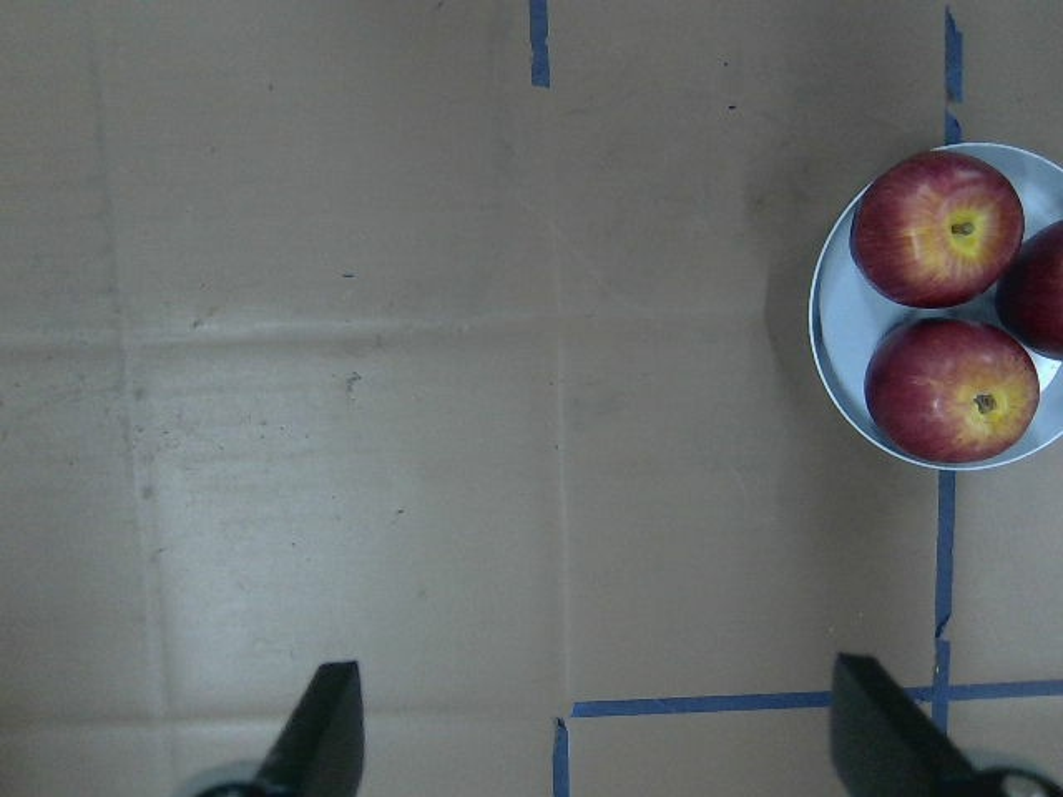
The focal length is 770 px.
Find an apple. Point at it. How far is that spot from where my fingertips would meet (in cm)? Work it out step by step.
Where the fingertips would meet: pixel (592, 678), depth ~ 16.0 cm
Apple: pixel (939, 223), depth ~ 36.5 cm
Forward = object depth - fingertip depth = 36.5 - 16.0 = 20.5 cm
Right of the fingertips ~ 18.0 cm
Down from the fingertips ~ -14.2 cm
Total distance = sqrt(forward**2 + right**2 + down**2) = sqrt(20.5**2 + 18.0**2 + (-14.2)**2) = 30.8 cm
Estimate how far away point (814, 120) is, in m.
0.43
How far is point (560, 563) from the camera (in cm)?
45.4
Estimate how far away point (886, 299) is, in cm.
42.8
